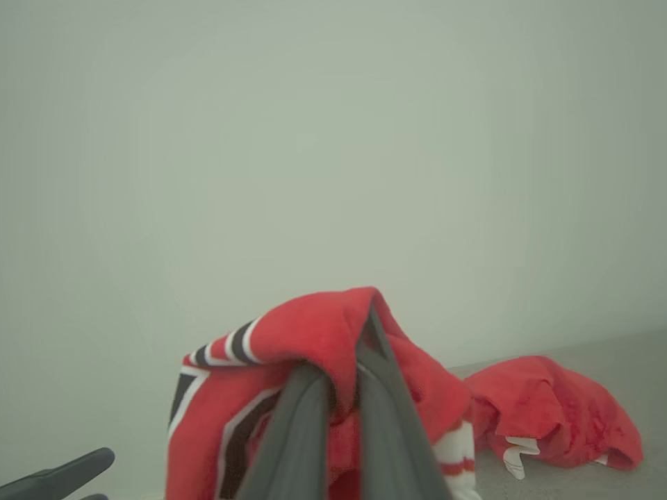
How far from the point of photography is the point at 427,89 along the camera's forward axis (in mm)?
717

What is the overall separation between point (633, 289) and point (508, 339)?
351 mm

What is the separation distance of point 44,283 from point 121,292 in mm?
156

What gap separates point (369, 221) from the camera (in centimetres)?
74.5

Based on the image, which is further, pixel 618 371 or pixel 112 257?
pixel 112 257

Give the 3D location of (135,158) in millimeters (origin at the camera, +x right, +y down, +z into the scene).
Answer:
(-394, -181, 697)

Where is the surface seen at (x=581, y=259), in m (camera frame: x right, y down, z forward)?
(0.589, 0.021, 0.793)

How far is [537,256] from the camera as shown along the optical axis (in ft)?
2.57

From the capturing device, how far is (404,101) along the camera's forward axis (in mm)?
718

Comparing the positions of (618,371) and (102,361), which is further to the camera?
(102,361)

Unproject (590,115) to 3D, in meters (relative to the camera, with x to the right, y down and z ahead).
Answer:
(0.565, -0.297, 0.749)

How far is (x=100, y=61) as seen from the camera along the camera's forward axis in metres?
0.67

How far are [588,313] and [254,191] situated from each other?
850mm

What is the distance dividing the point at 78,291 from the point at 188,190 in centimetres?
31.8

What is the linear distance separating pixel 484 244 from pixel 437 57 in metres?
0.40

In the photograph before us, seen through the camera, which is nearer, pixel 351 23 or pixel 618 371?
pixel 618 371

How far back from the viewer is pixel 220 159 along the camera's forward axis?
0.71m

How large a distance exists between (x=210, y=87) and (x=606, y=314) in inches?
41.51

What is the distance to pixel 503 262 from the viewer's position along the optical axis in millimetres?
779

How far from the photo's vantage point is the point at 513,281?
2.583 ft

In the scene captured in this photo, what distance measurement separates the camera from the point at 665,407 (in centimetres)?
39.1
